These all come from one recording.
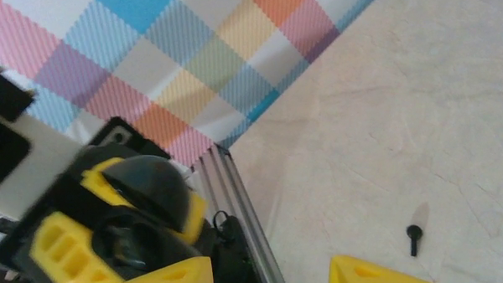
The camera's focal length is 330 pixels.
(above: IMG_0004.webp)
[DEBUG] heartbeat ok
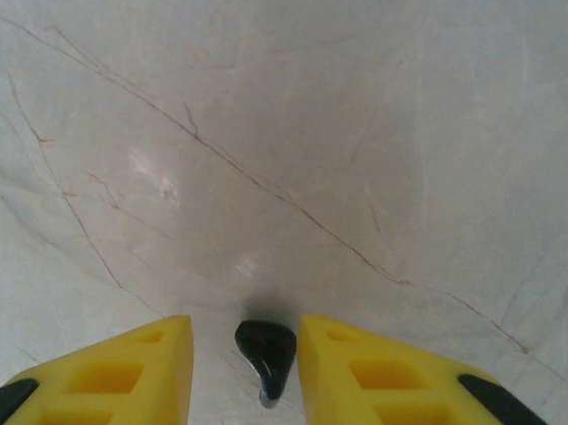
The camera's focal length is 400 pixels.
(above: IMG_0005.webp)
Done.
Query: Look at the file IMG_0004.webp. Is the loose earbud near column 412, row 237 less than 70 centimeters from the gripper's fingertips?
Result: yes
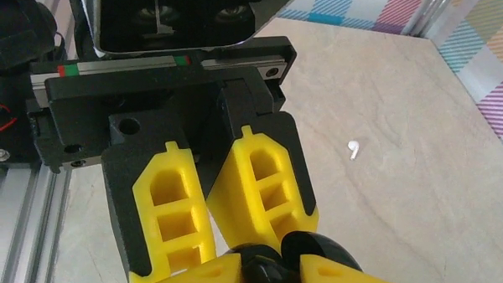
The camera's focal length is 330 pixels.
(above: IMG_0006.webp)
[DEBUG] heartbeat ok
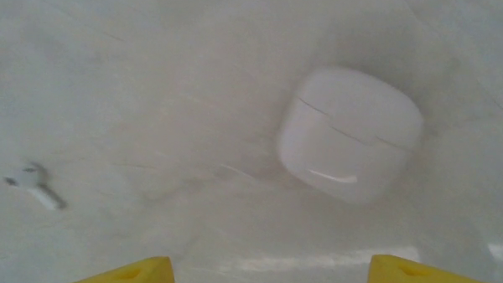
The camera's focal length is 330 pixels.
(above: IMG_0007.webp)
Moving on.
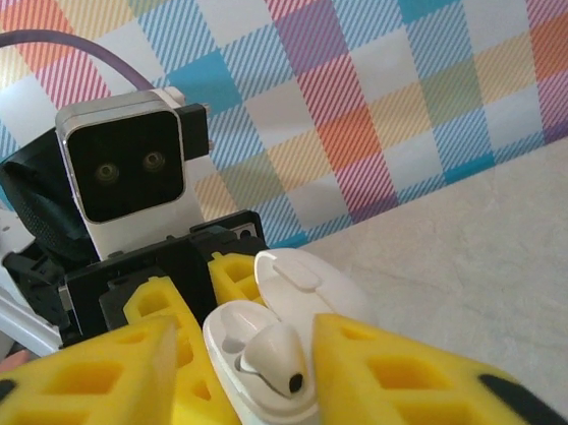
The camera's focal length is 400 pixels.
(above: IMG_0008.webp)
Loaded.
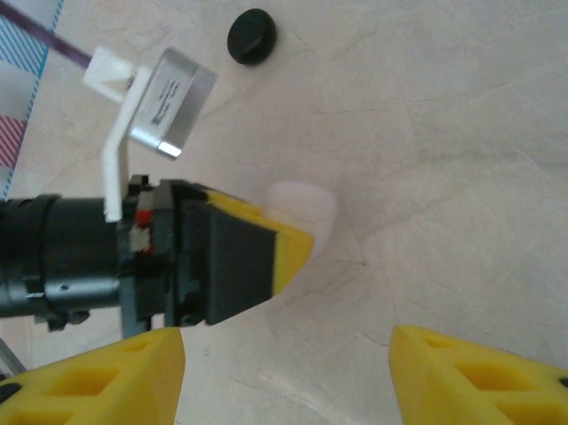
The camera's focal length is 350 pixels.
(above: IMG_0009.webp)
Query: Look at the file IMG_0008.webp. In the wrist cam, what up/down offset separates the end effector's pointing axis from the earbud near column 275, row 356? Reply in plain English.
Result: The up/down move of the end effector in its own frame that lines it up with the earbud near column 275, row 356 is 0.5 centimeters down.
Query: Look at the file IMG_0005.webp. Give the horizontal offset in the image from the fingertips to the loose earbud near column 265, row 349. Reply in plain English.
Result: Measured left/right from the fingertips, the loose earbud near column 265, row 349 sits 0.5 centimeters to the right.
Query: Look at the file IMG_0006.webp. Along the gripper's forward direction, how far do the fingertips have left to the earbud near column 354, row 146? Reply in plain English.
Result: The approach depth from the fingertips to the earbud near column 354, row 146 is about 38.4 centimeters.
